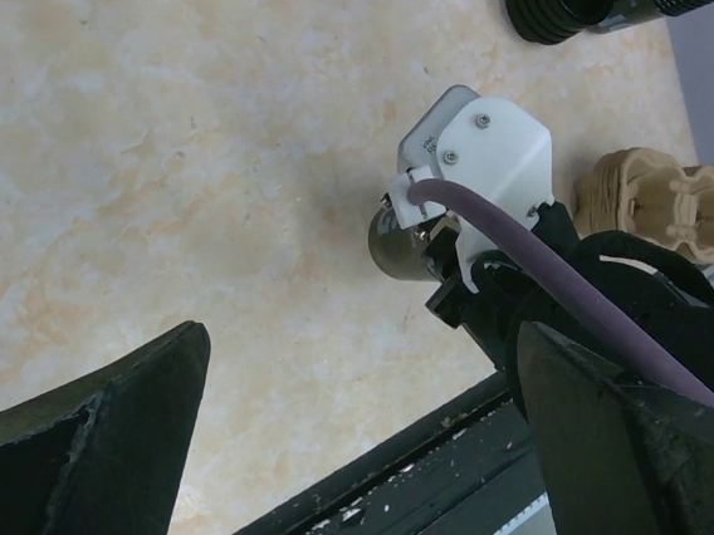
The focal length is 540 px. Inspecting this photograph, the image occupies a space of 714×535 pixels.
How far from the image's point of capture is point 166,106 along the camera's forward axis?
0.404 meters

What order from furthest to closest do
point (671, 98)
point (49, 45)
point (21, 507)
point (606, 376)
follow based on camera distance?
point (671, 98)
point (49, 45)
point (606, 376)
point (21, 507)

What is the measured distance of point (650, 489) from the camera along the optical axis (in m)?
0.081

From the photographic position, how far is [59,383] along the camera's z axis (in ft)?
1.234

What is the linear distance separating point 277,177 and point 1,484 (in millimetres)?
392

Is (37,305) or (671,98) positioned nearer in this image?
(37,305)

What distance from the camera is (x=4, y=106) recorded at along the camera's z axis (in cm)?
35.8

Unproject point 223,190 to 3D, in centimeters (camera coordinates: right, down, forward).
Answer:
(-10.4, -6.0, 42.4)

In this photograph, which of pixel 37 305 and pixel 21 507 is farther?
pixel 37 305

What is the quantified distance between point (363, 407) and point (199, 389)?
354 millimetres

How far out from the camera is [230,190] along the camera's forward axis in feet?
1.401

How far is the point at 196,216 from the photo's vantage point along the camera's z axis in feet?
1.363

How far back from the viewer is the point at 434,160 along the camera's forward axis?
211 millimetres

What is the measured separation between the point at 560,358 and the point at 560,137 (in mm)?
526

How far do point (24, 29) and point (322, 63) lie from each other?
218 mm

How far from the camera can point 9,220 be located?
361 millimetres

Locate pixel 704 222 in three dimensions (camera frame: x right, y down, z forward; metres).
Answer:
(0.405, -0.052, 0.624)

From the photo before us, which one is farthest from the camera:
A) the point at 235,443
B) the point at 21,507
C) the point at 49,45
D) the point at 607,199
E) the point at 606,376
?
the point at 607,199

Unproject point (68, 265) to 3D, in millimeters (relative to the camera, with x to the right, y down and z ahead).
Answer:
(-201, -1, 377)

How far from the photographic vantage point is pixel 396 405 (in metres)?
0.499

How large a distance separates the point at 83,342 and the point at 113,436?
32.6 centimetres

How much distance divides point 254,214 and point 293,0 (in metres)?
0.181
